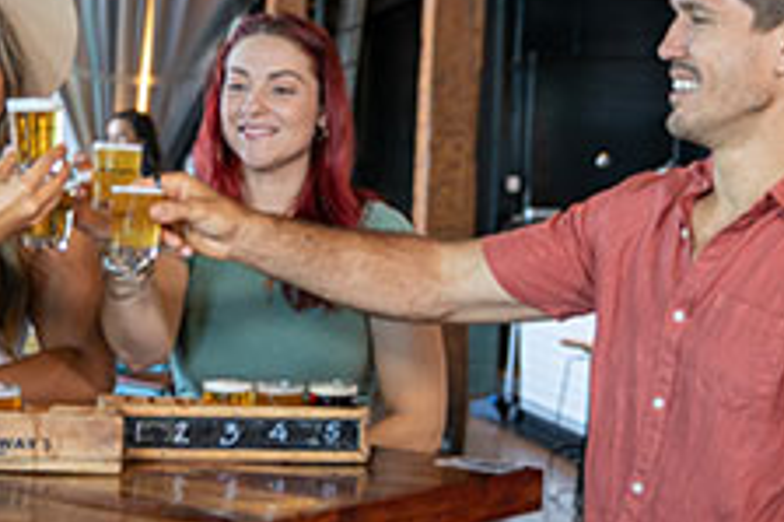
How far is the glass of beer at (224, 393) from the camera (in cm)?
210.5
